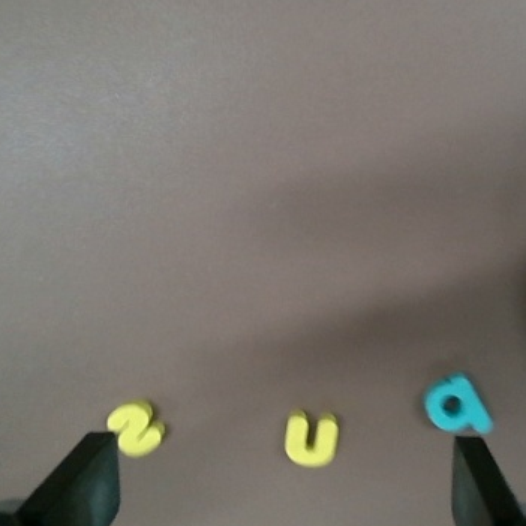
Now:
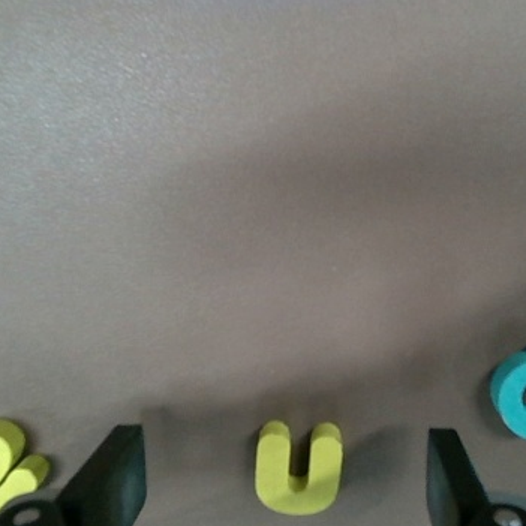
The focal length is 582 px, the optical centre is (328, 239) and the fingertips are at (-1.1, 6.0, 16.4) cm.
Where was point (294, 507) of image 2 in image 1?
[308, 459]
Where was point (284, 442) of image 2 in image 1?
[303, 422]
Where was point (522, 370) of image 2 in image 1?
[442, 389]
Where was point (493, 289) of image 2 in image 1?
[428, 341]
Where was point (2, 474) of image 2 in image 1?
[141, 430]
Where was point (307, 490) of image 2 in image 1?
[317, 451]
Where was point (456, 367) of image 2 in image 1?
[404, 384]
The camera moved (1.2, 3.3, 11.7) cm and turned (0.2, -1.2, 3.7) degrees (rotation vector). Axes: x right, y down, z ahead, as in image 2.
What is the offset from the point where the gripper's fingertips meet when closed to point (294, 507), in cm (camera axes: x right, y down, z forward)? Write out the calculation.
Same point in image 1: (308, 459)
Lens distortion: small
With the camera's turn undone = (308, 459) rotated by (-0.2, 1.2, -3.7) degrees = (334, 462)
Parallax in y = 462 - 507 = -45 px
Pixels from centre = 462 - 239 = 223 px
Depth = (focal length * move down - pixels from centre * move ahead) / parallax = (582 * 3.3 - 223 * 11.7) / (-45) = (1920.6 - 2609.1) / (-45) = -688.5 / (-45) = 15.3 cm
Right of the camera = (x - centre x) * depth / focal length = (294 - 328) * 15.3 / 582 = -0.9 cm
Down from the camera = (y - centre y) * depth / focal length = (507 - 239) * 15.3 / 582 = 7.0 cm
Offset = (right, down, depth) - fingertips = (-0.9, 7.0, 15.3) - (-1.1, 6.0, 16.4) = (0.2, 1.0, -1.1) cm
Is that point where the fingertips would close? maybe
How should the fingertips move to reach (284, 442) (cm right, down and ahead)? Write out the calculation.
Same point in image 1: (303, 422)
Lens distortion: small
With the camera's turn undone = (303, 422) rotated by (-0.2, 1.2, -3.7) degrees = (327, 425)
Parallax in x = 327 - 284 = 43 px
Pixels from centre = 327 - 328 = -1 px
Depth = (focal length * move right - pixels from centre * move ahead) / parallax = (582 * 1.2 - (-1) * 11.7) / 43 = (698.4 - (-11.7)) / 43 = 710.1 / 43 = 16.5 cm
Right of the camera = (x - centre x) * depth / focal length = (284 - 328) * 16.5 / 582 = -1.2 cm
Down from the camera = (y - centre y) * depth / focal length = (442 - 239) * 16.5 / 582 = 5.8 cm
Offset = (right, down, depth) - fingertips = (-1.2, 5.8, 16.5) - (-1.1, 6.0, 16.4) = (-0.1, -0.2, 0.1) cm
Is that point where the fingertips would close? yes
